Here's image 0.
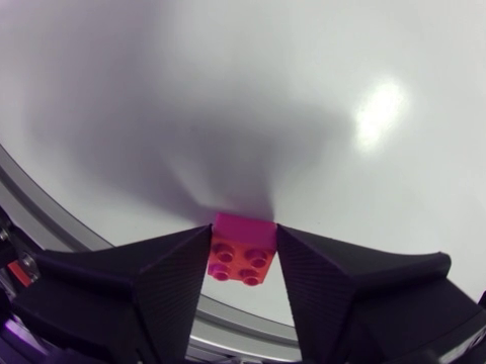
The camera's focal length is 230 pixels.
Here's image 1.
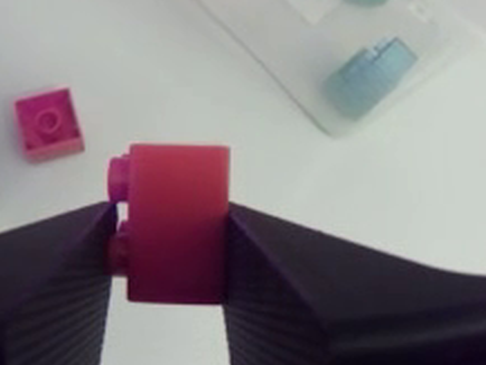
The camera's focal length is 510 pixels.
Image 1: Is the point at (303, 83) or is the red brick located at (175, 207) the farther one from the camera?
the point at (303, 83)
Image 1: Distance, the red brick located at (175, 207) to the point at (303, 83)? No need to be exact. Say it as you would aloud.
eight inches
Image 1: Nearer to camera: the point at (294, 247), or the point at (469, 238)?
the point at (294, 247)
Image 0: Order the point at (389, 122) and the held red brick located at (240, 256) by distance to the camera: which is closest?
the point at (389, 122)
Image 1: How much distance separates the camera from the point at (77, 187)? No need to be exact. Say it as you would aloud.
eleven inches
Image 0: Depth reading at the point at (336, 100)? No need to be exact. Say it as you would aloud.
three inches
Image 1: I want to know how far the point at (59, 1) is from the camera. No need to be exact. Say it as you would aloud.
twelve inches
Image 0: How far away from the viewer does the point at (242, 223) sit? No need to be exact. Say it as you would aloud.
five inches
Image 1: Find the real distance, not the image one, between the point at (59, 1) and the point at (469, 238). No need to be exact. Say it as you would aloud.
twelve inches
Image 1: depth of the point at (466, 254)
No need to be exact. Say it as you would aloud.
twelve inches
